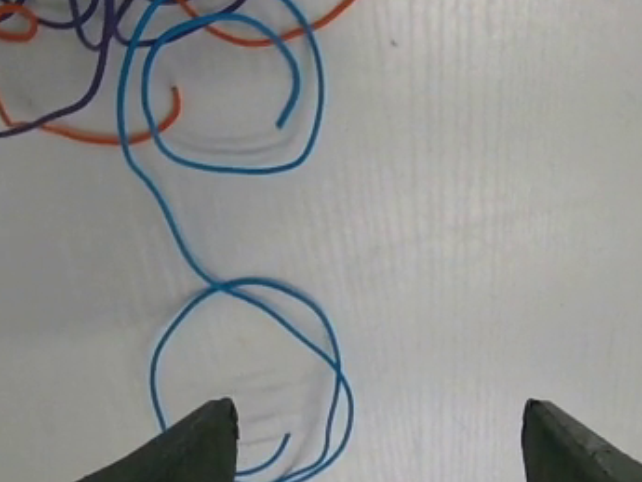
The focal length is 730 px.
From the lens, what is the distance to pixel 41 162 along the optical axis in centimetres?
23.6

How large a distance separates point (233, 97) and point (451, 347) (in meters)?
0.121

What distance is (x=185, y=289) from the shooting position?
25.6cm

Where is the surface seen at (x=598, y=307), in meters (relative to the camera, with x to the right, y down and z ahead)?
(0.108, 0.026, 0.276)

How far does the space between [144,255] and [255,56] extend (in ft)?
0.245

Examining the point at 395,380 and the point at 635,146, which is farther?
the point at 395,380

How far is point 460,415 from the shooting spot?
0.288 metres

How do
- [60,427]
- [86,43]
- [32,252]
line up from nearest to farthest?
[86,43] → [32,252] → [60,427]

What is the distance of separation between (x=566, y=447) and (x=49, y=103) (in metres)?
0.184

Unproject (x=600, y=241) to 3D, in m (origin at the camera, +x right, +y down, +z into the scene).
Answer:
(0.104, 0.000, 0.265)

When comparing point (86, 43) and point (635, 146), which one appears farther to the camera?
point (635, 146)

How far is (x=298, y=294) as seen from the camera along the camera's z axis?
26.1cm

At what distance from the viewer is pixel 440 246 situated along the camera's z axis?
26.0 centimetres

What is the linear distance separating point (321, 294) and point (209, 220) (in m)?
0.047

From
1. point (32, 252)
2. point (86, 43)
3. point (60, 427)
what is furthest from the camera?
point (60, 427)

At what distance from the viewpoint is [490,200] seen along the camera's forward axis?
0.255 m

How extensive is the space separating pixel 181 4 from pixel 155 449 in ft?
0.482

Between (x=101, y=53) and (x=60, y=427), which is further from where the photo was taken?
(x=60, y=427)

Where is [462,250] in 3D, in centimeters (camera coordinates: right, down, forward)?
(5.1, 0.4, 26.1)

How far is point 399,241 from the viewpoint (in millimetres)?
257

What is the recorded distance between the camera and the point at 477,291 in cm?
26.8

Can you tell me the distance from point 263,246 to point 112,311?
0.057m

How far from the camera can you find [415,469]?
29.6cm
